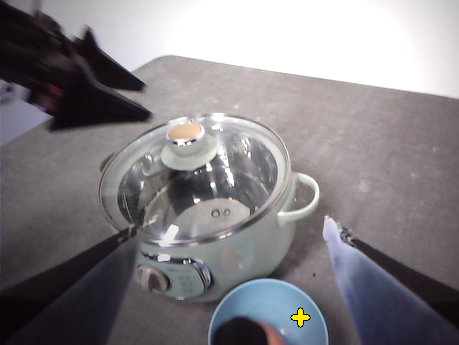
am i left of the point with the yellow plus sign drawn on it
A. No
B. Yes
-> B.
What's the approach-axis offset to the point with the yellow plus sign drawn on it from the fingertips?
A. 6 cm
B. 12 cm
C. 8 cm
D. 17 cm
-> D.
